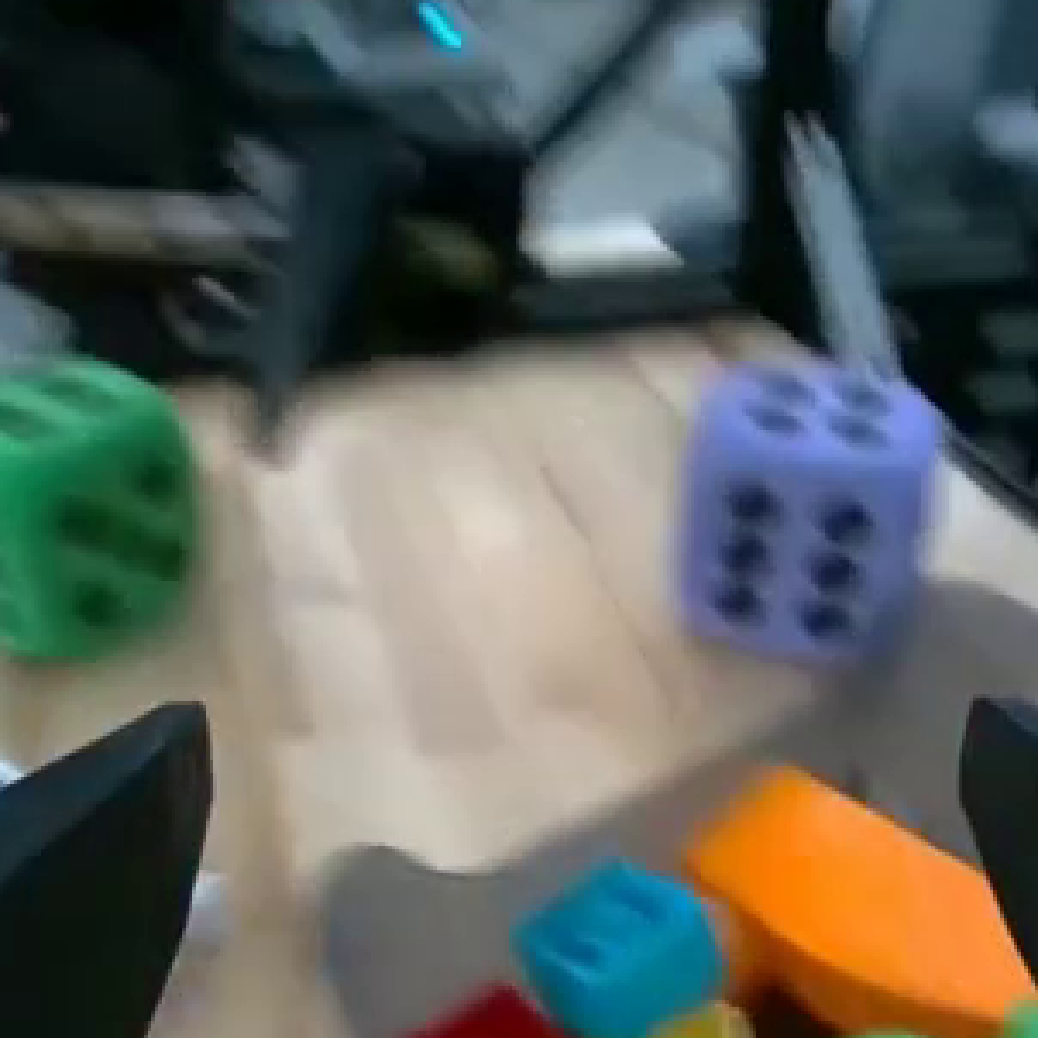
(1) width of the blue block at (623, 957)?
Solution: 0.039 m
(2) Tell me how far it is between the green die at (49, 476) and the orange block at (867, 912).
Solution: 0.272 m
